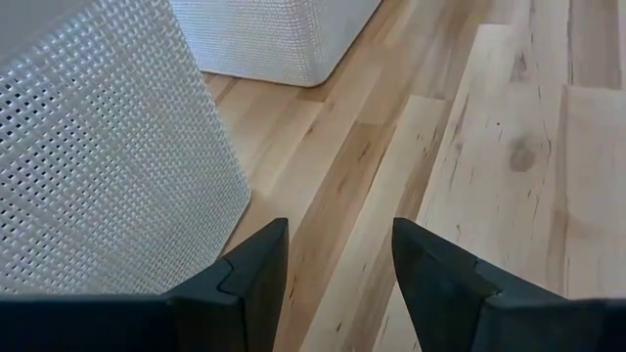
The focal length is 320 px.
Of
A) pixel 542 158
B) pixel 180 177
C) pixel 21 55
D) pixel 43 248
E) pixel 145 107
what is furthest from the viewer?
pixel 542 158

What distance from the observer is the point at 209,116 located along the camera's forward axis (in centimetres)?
21.6

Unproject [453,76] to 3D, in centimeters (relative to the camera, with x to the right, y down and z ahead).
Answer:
(14.7, -10.8, 33.4)

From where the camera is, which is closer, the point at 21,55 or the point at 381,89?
the point at 21,55

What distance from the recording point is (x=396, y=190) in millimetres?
266

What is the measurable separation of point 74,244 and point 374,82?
0.31 m

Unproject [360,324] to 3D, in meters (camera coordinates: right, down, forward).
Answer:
(0.030, 0.096, 0.208)

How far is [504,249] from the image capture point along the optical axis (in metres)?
0.22

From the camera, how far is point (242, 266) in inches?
2.72

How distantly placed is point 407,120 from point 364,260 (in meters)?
0.15

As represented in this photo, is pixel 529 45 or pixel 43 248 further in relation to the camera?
pixel 529 45

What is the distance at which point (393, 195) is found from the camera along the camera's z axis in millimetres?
263

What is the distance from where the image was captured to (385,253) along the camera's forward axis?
0.23 meters

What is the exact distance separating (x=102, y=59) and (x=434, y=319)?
17.2 centimetres

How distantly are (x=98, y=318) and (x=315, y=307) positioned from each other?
0.20m

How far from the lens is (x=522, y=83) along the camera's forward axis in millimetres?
307

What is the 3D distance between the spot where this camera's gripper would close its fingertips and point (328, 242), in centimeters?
14.4

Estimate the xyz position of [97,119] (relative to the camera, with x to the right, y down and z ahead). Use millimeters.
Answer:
(-105, -29, 152)

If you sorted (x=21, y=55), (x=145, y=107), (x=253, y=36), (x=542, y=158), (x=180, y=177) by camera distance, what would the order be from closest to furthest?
(x=21, y=55) → (x=145, y=107) → (x=180, y=177) → (x=542, y=158) → (x=253, y=36)

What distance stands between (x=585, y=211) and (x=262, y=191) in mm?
251

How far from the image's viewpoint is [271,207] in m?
0.28

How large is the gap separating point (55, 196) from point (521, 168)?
1.005 feet

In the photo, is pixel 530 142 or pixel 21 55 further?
pixel 530 142

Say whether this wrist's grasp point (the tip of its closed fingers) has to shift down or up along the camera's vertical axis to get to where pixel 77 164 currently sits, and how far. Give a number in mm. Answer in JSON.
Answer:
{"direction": "up", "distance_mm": 26}

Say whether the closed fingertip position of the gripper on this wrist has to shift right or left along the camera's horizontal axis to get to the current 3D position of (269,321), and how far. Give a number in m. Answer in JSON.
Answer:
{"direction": "left", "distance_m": 0.021}

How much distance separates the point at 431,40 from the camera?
0.38 meters

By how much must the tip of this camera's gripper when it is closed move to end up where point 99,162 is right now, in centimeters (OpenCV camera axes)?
(-11.9, -2.7, 4.9)
